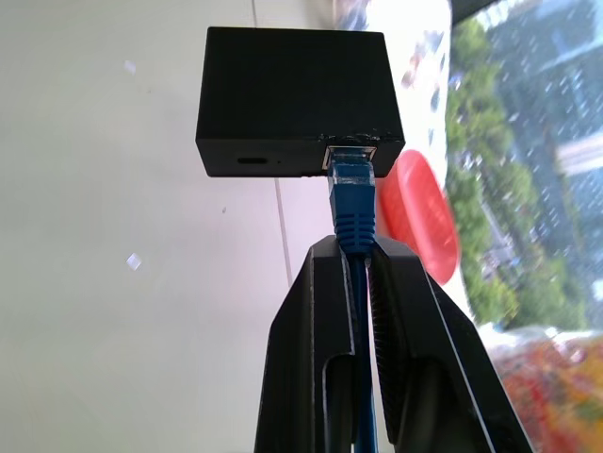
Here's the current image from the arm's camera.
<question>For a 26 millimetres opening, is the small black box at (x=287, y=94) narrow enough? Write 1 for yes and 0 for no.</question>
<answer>0</answer>
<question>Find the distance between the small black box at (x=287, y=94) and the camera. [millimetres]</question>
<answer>Estimated at 107 millimetres.</answer>
